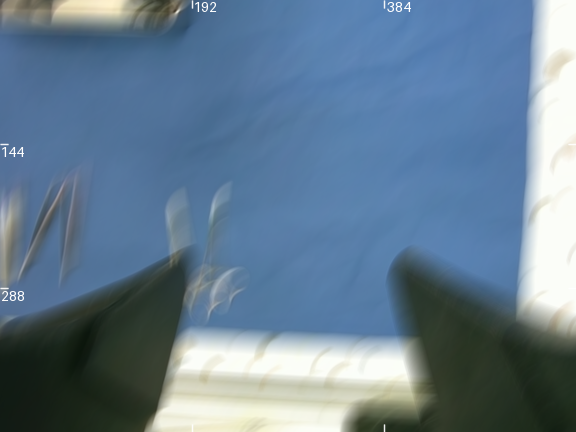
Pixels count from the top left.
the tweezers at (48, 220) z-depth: 423 millimeters
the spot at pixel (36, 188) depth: 423 millimeters
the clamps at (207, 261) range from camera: 411 millimeters
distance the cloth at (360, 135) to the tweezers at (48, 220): 384 millimeters
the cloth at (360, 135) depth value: 391 millimeters
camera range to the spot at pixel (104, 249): 420 millimeters
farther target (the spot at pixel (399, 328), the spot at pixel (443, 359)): the spot at pixel (399, 328)
